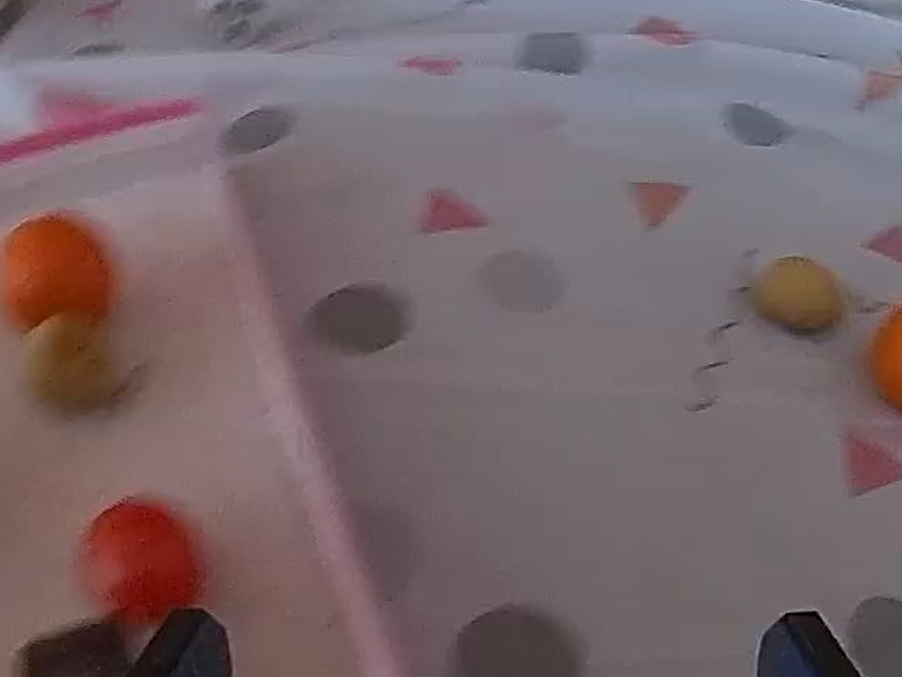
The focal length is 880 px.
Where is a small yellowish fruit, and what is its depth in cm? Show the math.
Location: (797, 296)
Endpoints: (763, 266), (835, 328)
Size in pixels = √((835 - 763)² + (328 - 266)²) = 95 px
True size ≈ 3.3 cm
Depth = focal length × true size / size in pixels = 880 × 3.3 / 95 = 30.6 cm
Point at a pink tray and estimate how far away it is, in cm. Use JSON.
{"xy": [271, 533], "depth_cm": 21.4}
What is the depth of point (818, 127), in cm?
38.3
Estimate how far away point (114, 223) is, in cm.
28.9
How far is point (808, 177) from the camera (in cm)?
35.8
